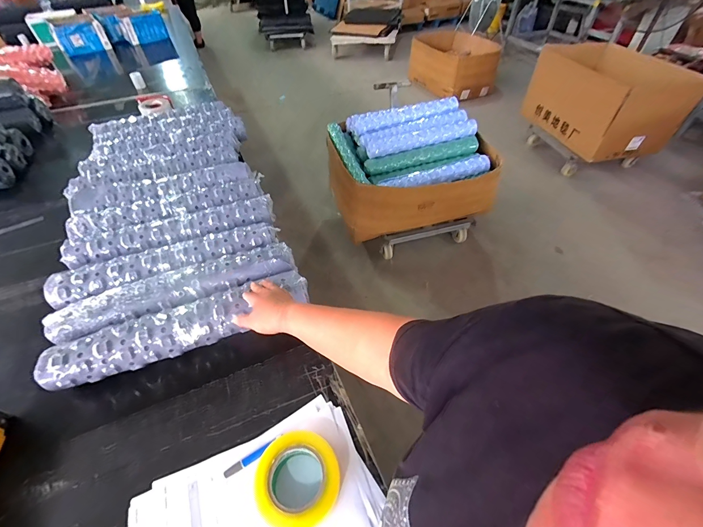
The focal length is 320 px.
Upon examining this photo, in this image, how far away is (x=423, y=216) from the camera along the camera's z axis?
1651mm

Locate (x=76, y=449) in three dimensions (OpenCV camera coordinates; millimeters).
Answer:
(-468, 316, 546)

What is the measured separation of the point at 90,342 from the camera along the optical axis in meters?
0.57

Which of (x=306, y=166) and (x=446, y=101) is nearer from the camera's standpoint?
(x=446, y=101)

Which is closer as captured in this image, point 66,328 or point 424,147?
point 66,328

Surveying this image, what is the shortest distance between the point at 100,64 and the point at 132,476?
2.54m

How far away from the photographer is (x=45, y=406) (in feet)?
1.94

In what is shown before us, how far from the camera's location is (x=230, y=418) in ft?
1.85

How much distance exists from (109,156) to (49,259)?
0.38 metres

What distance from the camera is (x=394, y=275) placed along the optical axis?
1811mm

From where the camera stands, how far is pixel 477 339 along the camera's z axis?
9.49 inches

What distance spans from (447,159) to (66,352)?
1.58m

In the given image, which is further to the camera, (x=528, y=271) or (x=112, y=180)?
(x=528, y=271)

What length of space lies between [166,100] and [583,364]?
167.3 centimetres

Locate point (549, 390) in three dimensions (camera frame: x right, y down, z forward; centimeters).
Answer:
(11.7, 7.5, 18.9)

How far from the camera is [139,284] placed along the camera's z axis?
2.159 ft

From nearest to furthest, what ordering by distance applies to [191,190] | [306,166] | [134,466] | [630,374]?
[630,374] < [134,466] < [191,190] < [306,166]

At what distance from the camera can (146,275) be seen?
2.288 feet

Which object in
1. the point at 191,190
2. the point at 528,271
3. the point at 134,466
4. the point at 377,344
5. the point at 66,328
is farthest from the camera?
the point at 528,271

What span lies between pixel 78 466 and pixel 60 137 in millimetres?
1421

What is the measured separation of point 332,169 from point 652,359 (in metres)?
1.67

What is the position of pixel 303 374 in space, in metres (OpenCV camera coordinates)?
(-0.092, 0.213, 0.618)

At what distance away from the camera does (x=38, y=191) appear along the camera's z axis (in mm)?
1025
